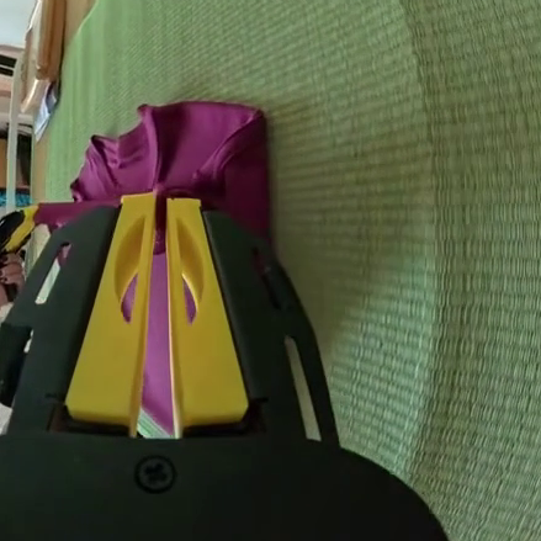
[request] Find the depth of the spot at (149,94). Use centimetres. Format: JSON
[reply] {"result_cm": 34.1}
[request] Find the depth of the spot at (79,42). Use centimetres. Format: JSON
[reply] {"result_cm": 52.2}
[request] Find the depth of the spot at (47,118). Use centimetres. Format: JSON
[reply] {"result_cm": 72.0}
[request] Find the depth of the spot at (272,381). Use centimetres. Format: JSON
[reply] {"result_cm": 7.3}
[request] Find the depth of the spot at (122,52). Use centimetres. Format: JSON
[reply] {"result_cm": 38.1}
